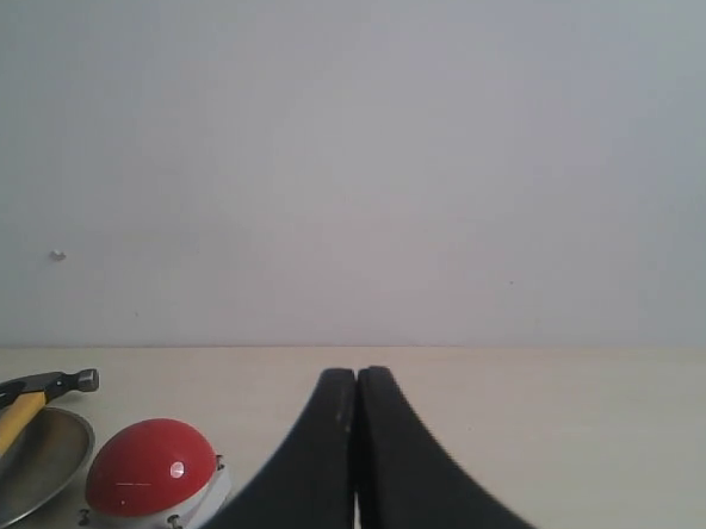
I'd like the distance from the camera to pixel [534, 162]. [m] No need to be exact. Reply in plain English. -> Looks like 0.63 meters.
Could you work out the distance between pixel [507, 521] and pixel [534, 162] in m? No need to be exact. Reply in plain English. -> Roughly 0.61 meters in a straight line.
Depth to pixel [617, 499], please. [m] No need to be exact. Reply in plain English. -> Roughly 0.46 meters.
